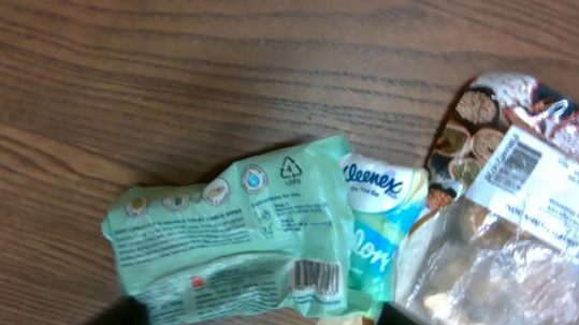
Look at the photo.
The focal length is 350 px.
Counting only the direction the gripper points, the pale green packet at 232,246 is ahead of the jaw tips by 0.062 meters.
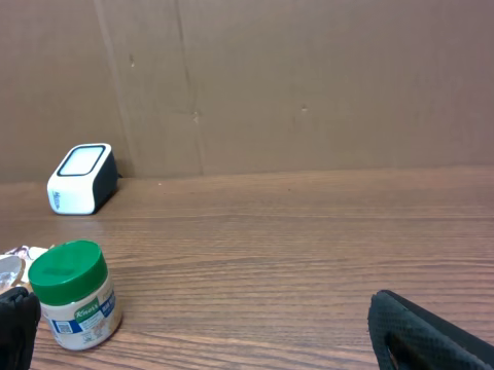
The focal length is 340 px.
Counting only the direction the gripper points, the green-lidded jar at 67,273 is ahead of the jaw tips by 0.158 meters.
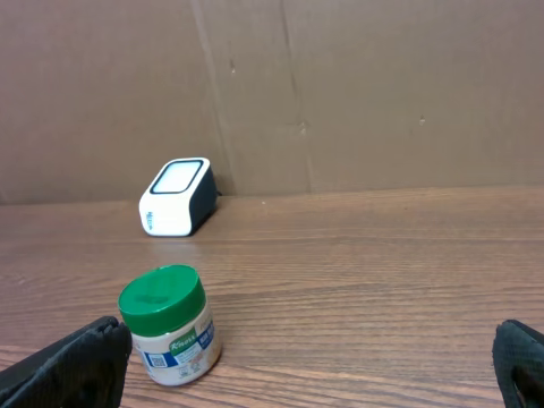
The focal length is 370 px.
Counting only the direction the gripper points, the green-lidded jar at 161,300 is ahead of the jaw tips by 0.159 meters.
